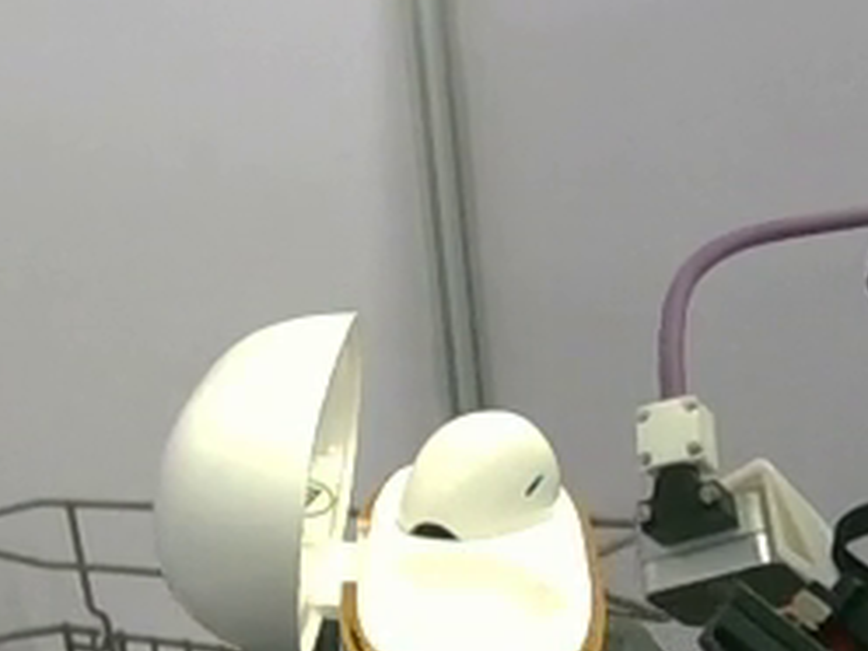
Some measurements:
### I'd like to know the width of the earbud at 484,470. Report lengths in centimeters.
1.5

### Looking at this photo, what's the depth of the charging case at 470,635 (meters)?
0.114

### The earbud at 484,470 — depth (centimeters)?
13.1

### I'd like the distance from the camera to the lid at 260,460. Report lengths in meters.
0.107

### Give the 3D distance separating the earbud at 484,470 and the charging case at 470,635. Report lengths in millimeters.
22

